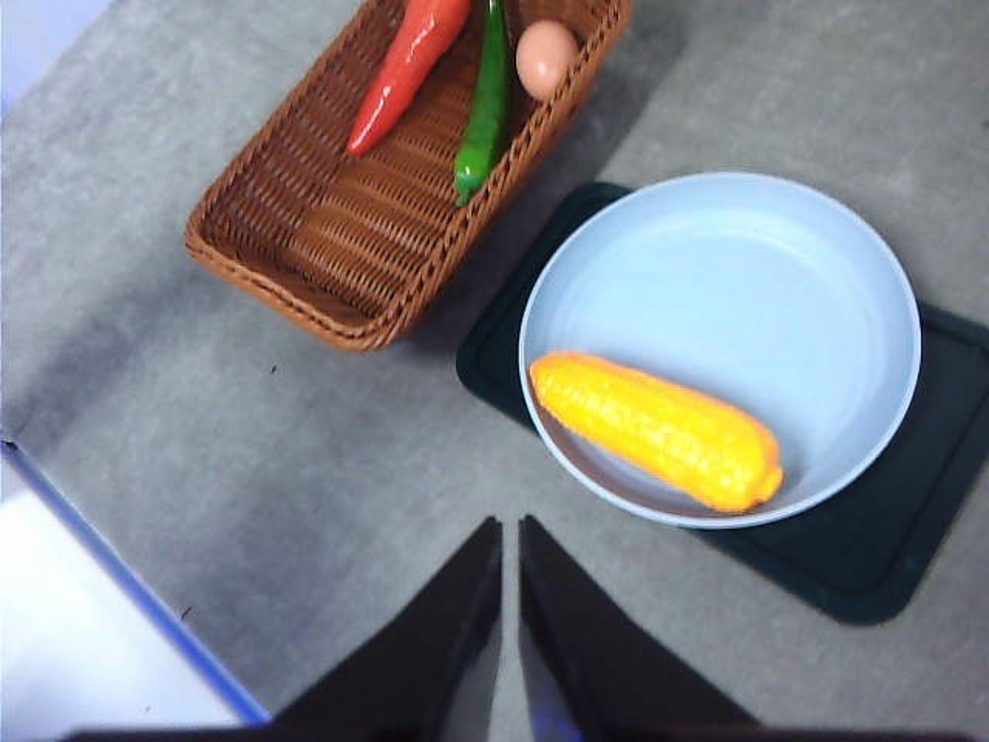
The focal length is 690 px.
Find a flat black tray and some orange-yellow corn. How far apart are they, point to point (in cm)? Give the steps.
Flat black tray: at (858, 541), depth ≈ 32.8 cm
Orange-yellow corn: at (657, 428), depth ≈ 33.2 cm
Offset in the image plane ≈ 10.7 cm
Depth offset = 33.2 − 32.8 = 0.4 cm
Straight-line distance = √(offset in the image plane² + depth offset²) = √(10.7² + 0.4²) = 10.7 cm
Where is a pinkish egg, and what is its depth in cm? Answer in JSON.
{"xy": [544, 57], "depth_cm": 45.4}
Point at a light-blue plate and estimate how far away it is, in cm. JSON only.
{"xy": [742, 279], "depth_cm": 39.5}
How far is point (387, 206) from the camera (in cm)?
48.9
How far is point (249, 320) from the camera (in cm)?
49.8
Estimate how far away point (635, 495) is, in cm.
35.3
